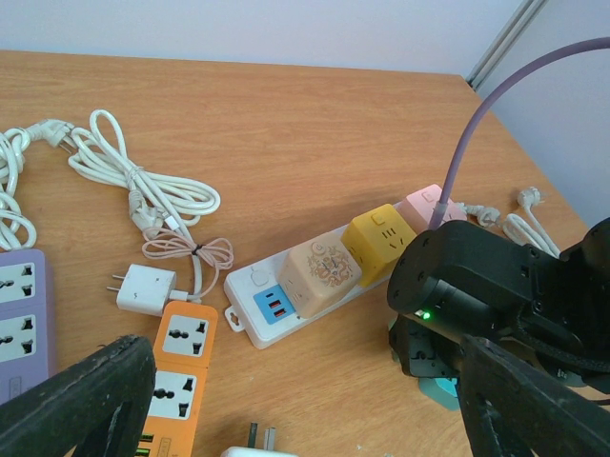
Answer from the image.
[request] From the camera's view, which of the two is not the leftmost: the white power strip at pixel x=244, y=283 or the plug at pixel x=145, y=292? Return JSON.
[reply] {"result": "the white power strip"}
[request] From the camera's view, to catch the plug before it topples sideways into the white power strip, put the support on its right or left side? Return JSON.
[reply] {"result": "right"}
